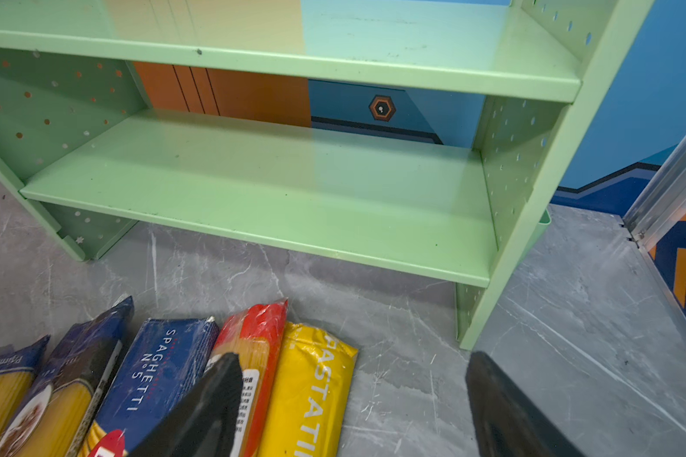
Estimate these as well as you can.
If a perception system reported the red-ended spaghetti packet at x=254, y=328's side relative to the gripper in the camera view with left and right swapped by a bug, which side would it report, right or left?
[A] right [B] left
A
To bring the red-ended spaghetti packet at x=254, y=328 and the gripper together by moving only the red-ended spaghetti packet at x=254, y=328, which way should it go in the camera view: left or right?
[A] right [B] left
A
